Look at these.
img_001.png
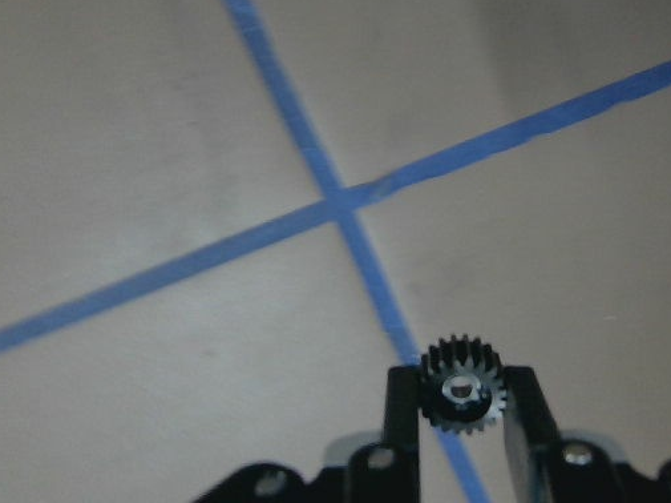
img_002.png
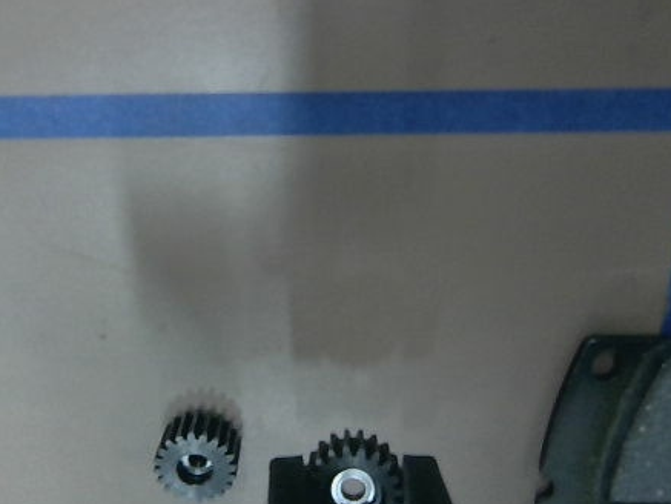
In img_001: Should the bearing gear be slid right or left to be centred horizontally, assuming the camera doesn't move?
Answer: left
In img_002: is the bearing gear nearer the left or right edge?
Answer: left
